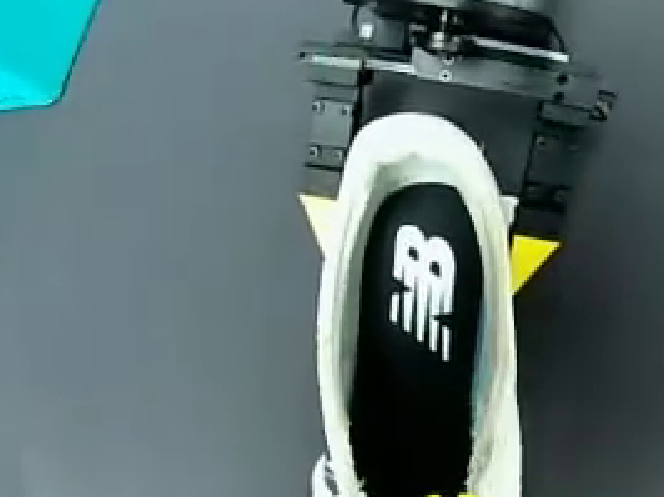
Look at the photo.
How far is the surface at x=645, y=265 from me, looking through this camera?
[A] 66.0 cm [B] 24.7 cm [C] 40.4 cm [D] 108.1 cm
[B]
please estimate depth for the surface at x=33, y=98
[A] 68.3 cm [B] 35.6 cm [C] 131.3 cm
[B]
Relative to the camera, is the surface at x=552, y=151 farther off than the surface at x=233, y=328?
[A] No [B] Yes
[A]
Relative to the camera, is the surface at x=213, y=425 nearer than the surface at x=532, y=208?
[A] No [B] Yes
[A]
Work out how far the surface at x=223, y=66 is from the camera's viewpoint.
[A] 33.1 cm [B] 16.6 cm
[A]
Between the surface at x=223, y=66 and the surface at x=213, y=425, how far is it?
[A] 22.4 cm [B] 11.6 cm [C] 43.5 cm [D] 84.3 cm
[A]
